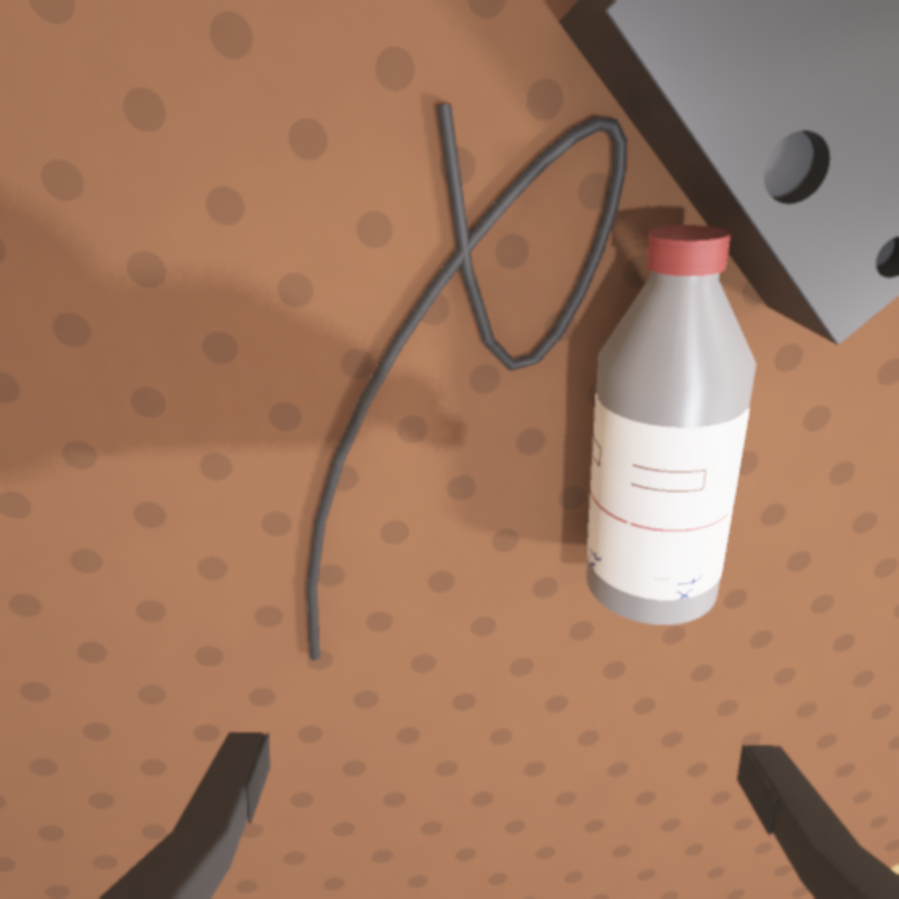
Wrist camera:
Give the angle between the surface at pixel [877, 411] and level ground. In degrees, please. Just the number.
0
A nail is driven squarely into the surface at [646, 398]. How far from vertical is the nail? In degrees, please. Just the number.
42
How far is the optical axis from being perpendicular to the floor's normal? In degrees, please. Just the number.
61
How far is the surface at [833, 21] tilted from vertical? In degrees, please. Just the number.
90
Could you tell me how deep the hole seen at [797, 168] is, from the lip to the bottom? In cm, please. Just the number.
1.0
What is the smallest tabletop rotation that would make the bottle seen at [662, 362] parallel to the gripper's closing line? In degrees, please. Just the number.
85
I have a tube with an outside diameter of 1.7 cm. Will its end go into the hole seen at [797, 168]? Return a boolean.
true
